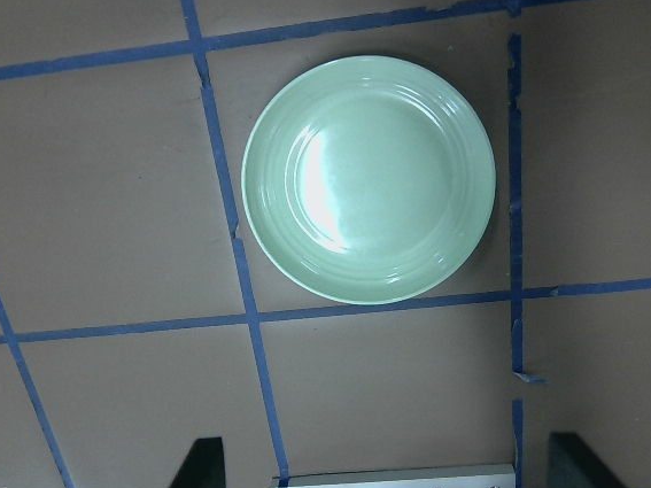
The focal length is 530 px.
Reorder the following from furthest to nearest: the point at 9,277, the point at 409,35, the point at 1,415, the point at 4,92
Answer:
the point at 1,415 → the point at 9,277 → the point at 4,92 → the point at 409,35

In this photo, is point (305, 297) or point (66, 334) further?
point (66, 334)

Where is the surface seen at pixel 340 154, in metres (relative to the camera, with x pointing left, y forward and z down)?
(-0.012, 0.432, -0.072)

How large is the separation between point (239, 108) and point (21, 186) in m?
0.206

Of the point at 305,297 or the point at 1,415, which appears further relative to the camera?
the point at 1,415

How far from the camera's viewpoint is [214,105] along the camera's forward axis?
431mm

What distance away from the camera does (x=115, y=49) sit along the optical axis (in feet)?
1.385

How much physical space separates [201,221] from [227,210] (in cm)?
2.6

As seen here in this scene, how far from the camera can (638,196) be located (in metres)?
0.428

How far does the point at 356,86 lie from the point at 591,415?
379 mm

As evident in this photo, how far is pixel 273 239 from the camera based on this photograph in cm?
45.3

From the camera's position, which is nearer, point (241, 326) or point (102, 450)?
point (241, 326)

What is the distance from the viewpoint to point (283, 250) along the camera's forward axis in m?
0.457

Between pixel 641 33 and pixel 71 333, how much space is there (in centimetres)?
54.8

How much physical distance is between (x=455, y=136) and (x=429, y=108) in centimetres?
2.9

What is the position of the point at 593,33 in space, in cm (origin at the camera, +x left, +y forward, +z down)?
(-19.7, 39.0, -15.5)

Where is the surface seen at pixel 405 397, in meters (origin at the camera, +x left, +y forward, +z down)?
(-0.078, 0.512, 0.149)

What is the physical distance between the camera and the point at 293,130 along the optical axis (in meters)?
0.426

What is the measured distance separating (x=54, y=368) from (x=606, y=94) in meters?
0.553

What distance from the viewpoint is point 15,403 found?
0.550m

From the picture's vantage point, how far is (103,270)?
0.490m

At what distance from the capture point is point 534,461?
524 millimetres

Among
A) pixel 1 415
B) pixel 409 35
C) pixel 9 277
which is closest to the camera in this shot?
pixel 409 35
